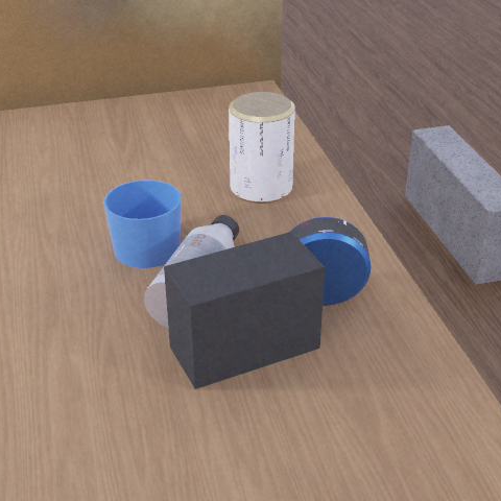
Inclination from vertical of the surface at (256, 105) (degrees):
90
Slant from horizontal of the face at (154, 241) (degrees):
86
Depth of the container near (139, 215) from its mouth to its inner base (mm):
58
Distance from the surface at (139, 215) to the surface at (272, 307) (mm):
260
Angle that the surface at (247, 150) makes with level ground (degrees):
90
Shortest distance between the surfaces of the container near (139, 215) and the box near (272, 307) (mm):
120
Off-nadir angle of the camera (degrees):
55
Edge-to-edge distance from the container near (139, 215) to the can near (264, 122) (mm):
100
